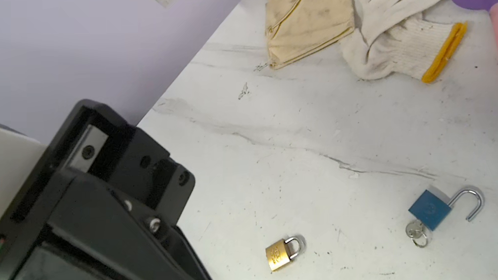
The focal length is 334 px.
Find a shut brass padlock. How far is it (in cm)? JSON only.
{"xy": [282, 253], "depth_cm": 36.0}
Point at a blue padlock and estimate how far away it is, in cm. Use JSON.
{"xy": [432, 209], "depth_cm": 29.2}
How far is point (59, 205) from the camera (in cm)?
11.1
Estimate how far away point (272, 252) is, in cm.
36.6
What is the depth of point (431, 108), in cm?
33.7
